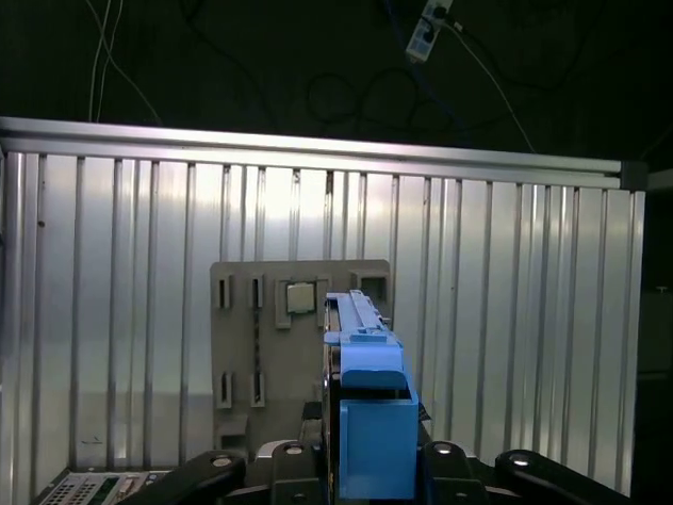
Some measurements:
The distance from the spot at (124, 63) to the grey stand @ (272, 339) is 119.2 cm.
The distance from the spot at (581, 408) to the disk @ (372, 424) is 55.7 cm.
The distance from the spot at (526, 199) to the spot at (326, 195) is 25.4 cm.
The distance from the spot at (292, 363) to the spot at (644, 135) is 162.5 cm.
